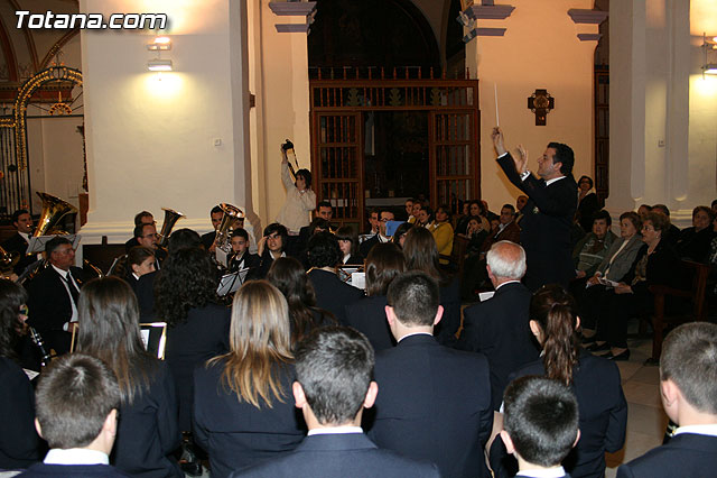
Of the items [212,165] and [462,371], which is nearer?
[462,371]

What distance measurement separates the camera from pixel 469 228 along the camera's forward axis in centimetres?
955

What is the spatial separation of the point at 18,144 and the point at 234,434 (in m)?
14.4

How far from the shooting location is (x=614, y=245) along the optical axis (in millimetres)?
6664

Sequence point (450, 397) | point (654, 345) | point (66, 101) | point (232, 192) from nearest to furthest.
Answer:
point (450, 397) → point (654, 345) → point (232, 192) → point (66, 101)

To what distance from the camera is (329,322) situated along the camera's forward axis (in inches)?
136

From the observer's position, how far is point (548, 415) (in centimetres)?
168

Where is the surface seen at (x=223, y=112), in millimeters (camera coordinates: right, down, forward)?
(-1525, -1423, 7672)

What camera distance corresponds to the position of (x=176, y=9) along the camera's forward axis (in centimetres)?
750

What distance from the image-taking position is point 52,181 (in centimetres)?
1567

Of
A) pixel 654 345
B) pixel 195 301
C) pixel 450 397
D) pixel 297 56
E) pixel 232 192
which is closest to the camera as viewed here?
pixel 450 397

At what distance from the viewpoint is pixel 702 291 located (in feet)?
19.4

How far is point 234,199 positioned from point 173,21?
2.06 m

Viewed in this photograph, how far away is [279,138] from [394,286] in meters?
8.73

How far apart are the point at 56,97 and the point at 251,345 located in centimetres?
1484

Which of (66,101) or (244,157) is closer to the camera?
(244,157)

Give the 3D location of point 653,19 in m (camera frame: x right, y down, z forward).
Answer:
(3.68, -2.73, 8.47)

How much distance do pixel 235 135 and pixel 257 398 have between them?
18.5 feet

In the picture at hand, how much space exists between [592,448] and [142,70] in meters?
6.53

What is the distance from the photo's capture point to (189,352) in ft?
11.4

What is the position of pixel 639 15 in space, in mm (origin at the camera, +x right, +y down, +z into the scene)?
(3476, -2768, 8414)

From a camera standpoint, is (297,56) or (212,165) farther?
(297,56)

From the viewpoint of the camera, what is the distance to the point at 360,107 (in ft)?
35.9
